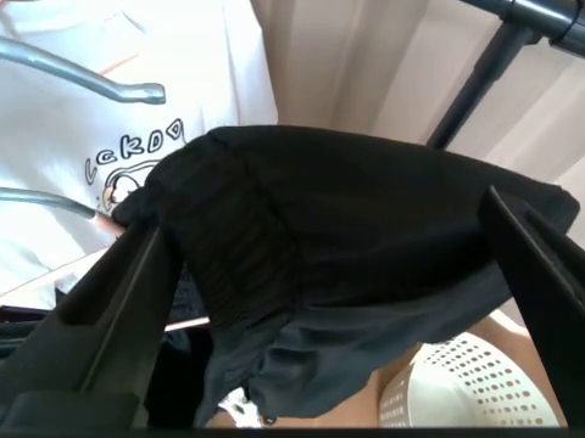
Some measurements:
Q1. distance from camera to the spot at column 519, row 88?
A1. The spot at column 519, row 88 sits about 26.4 in away.

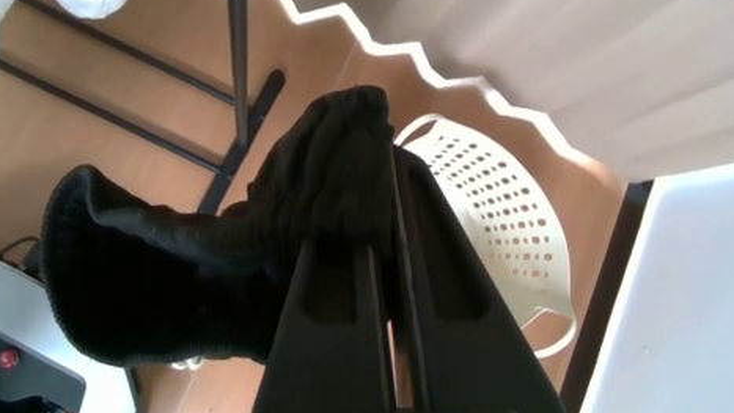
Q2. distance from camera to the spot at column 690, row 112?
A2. The spot at column 690, row 112 sits about 38.0 in away.

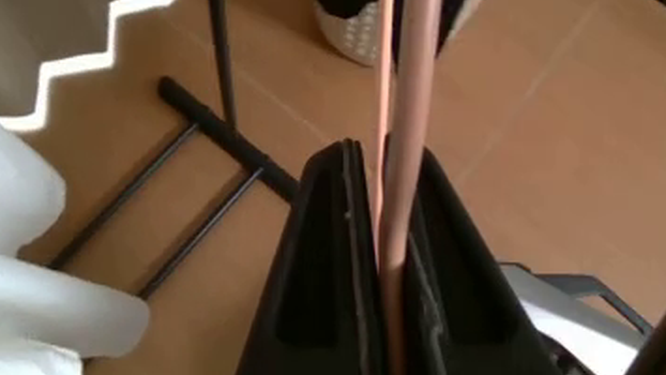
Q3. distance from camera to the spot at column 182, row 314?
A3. The spot at column 182, row 314 sits about 44.6 in away.

